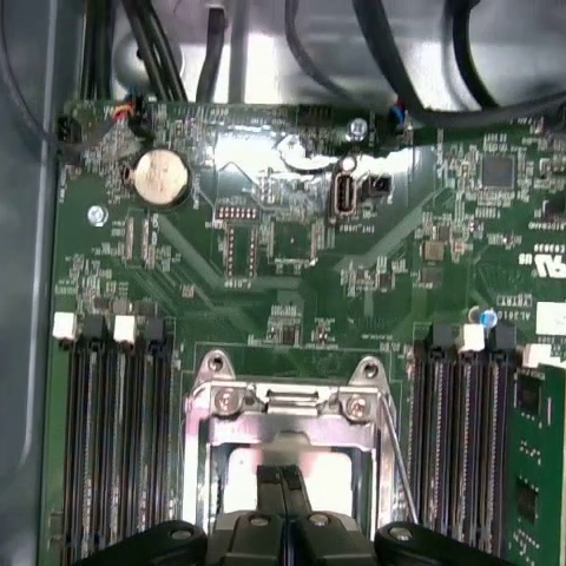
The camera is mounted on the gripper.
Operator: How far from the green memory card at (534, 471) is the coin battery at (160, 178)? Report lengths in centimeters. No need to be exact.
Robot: 16
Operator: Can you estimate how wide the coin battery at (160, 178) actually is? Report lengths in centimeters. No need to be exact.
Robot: 2
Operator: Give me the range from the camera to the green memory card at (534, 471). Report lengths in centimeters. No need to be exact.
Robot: 15
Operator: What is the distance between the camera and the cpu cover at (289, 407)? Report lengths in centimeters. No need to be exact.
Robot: 16
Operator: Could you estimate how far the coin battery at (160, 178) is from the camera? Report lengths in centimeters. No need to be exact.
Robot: 17
